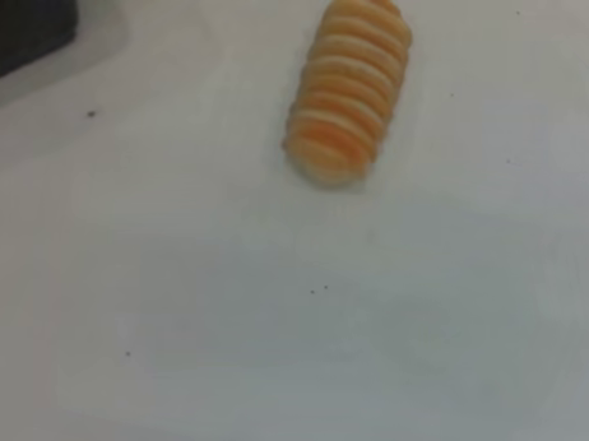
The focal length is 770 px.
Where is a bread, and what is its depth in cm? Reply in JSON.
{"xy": [352, 79], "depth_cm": 48.2}
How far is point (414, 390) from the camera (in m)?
0.441
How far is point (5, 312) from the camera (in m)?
0.441
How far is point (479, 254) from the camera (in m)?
0.483
